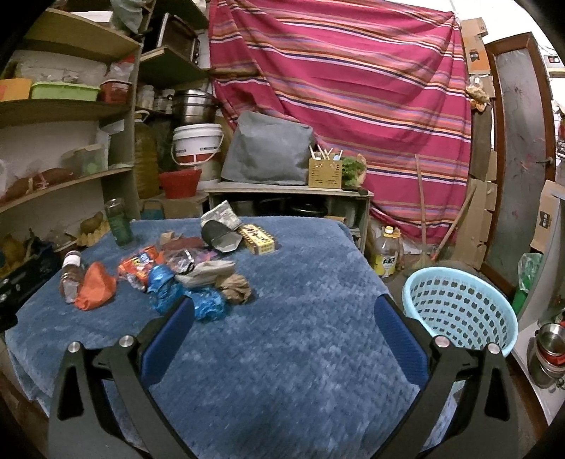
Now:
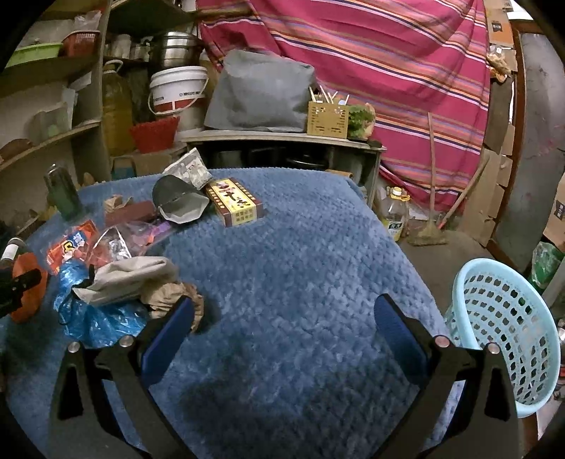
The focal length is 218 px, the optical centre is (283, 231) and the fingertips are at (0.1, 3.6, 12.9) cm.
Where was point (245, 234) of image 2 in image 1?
[268, 258]
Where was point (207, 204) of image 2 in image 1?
[240, 240]
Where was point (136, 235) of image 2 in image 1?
[199, 256]
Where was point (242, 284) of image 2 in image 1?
[269, 283]
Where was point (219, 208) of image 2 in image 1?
[249, 243]
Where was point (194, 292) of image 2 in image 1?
[246, 281]
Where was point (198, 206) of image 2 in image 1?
[234, 242]
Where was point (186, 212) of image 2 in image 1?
[227, 245]
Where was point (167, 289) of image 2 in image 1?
[234, 276]
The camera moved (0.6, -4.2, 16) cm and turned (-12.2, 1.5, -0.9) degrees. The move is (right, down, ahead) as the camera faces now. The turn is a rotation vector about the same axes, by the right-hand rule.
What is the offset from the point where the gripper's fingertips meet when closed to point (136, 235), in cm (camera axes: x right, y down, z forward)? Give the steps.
Match in image 1: (199, 256)
Lens distortion: too large to triangulate
Depth ~ 22.1 cm
Right of the camera ~ -17.8 cm
Down from the camera ~ 0.4 cm
Offset = (right, down, depth) - fingertips = (-17.8, 0.4, 22.1) - (0.1, 3.6, 12.9) = (-17.9, -3.2, 9.2) cm
Between the fingers? no
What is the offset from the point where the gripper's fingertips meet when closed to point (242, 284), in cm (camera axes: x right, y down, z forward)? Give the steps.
Match in image 1: (269, 283)
Lens distortion: small
Corrected for the turn = (269, 283) rotated by (12.2, -1.5, 0.9) degrees = (263, 235)
Disparity in y = 235 - 284 = -49 px
Pixels from centre = 235 - 231 = 4 px
Depth = (focal length * move down - pixels from centre * move ahead) / disparity = (218 * (-4.2) - 4 * 16) / (-49) = (-915.6 - 64) / (-49) = -979.6 / (-49) = 20.0 cm
Right of the camera ~ -3.9 cm
Down from the camera ~ 5.0 cm
Offset = (right, down, depth) - fingertips = (-3.9, 5.0, 20.0) - (0.1, 3.6, 12.9) = (-4.0, 1.4, 7.1) cm
Between the fingers? no
